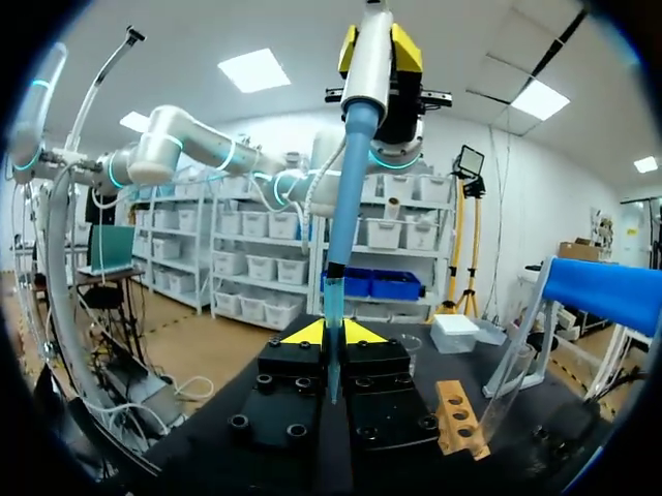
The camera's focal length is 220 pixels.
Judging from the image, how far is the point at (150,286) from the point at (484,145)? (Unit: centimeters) 500.7 cm
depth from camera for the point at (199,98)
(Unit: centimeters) 194.9 cm
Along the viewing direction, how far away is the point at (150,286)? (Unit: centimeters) 235.1 cm
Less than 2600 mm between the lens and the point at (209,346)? Yes
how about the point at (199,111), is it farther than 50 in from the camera Yes
